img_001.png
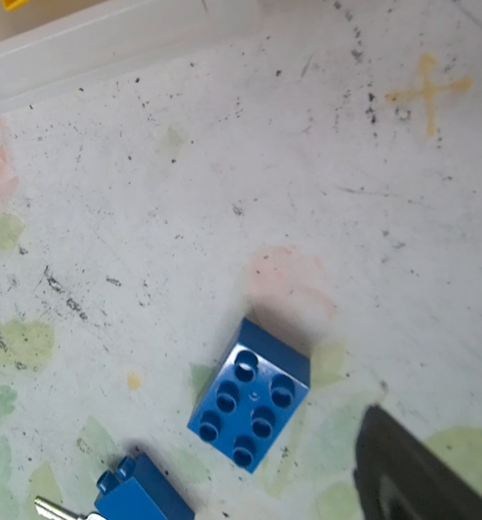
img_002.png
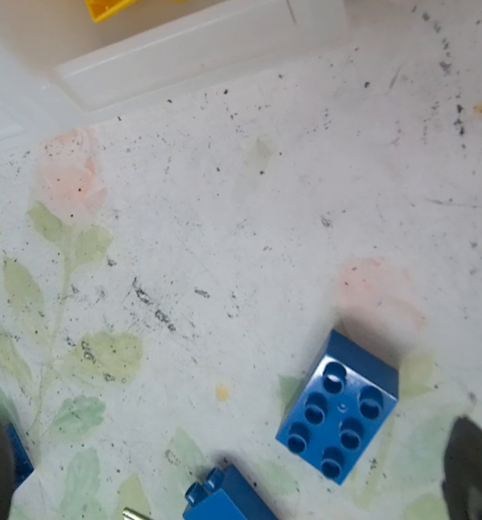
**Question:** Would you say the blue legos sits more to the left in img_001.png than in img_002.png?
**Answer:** yes

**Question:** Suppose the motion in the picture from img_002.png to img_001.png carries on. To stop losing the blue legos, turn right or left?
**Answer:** left

